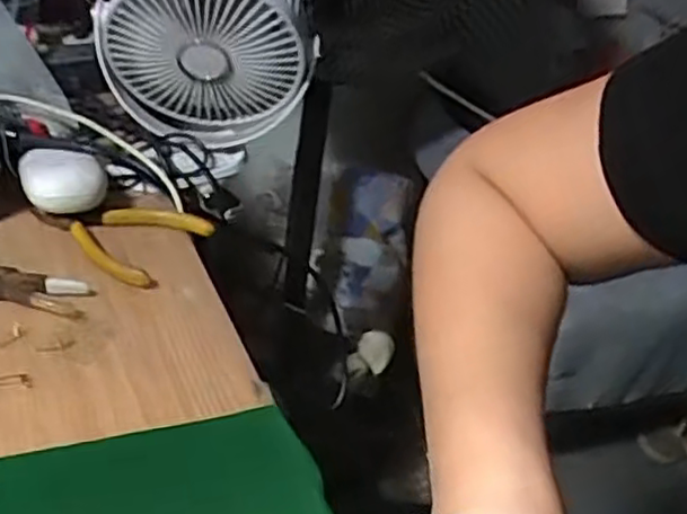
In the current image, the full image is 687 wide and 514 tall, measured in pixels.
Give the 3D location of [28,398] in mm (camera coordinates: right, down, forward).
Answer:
(-160, 72, 376)

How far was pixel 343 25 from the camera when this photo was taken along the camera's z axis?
3.515 feet

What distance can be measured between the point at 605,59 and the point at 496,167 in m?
1.365

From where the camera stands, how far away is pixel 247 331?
1.389 meters

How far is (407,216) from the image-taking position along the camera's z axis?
1533 millimetres

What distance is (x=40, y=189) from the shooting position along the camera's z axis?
0.501 metres

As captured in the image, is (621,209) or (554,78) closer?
(621,209)

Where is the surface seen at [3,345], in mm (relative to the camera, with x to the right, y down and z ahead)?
(-186, 48, 406)

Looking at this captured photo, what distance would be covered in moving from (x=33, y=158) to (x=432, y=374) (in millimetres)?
369

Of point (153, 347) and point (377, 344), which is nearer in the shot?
point (153, 347)

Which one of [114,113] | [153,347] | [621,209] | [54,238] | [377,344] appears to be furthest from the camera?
[377,344]

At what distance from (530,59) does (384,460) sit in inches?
31.12

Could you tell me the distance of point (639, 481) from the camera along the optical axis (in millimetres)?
1532

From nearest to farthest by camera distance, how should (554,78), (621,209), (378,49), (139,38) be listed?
(621,209), (139,38), (378,49), (554,78)

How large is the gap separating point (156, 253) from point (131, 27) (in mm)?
168

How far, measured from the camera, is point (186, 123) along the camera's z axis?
639 millimetres

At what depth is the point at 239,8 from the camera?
1.780 feet

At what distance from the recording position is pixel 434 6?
0.999 metres

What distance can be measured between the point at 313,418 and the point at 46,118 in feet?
2.958

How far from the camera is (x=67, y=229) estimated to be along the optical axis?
1.660 feet

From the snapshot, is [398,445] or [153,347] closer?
[153,347]

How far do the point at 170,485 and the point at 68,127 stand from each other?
370mm

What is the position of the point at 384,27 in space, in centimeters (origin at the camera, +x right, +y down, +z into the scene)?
(4.9, -29.5, 104.3)
